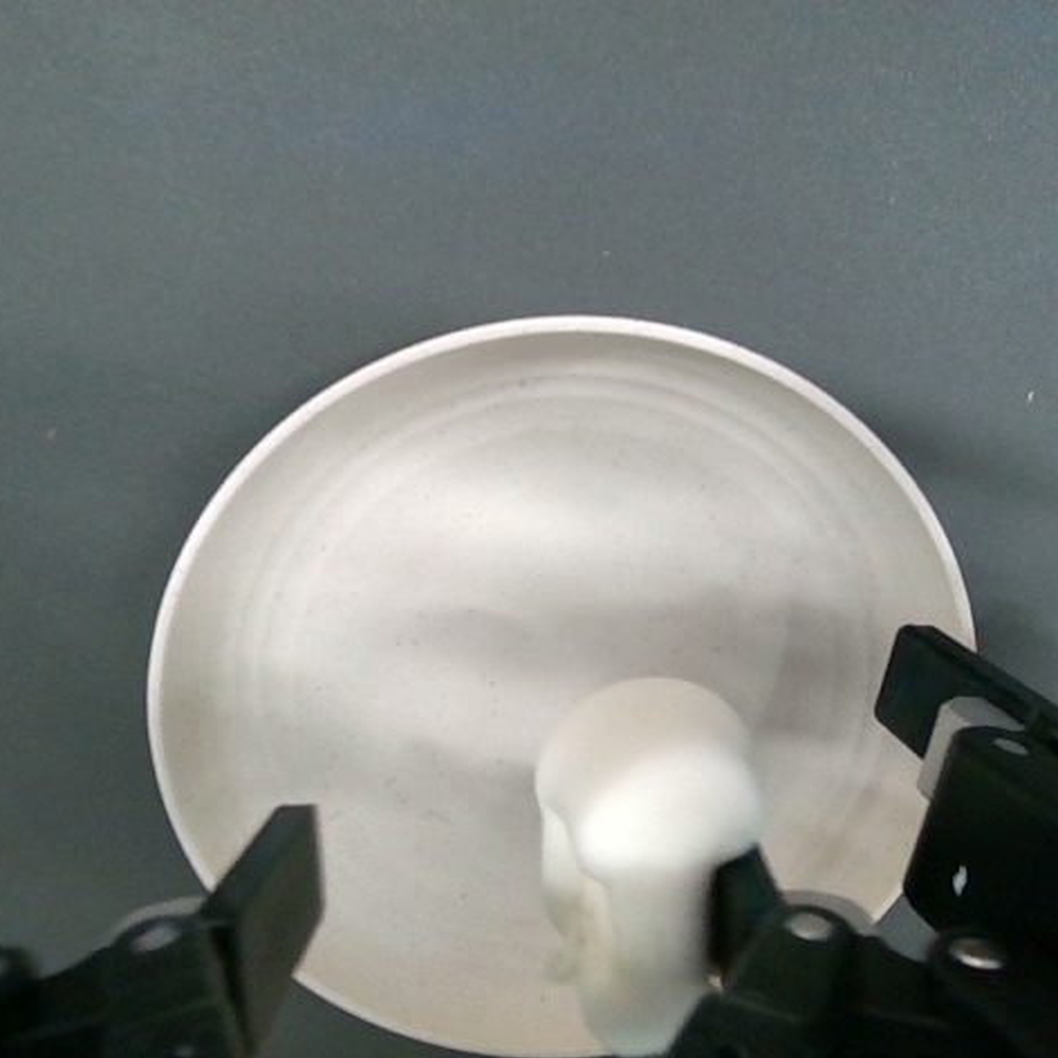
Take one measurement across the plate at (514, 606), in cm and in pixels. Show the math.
Physical size ≈ 19.2 cm
Opposite edges: (188, 859), (920, 493)
Size in the image = √((920 − 188)² + (859 − 493)²) = 818 px
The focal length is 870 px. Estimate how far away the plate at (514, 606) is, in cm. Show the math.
Distance from the camera = focal length × physical size / size in the image = 870 × 19.2 / 818 = 20.4 cm
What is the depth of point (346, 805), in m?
0.227
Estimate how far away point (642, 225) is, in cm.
20.0
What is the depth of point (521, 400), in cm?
20.5
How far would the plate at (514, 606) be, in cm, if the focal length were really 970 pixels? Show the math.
Distance from the camera = focal length × physical size / size in the image = 970 × 19.2 / 818 = 22.8 cm
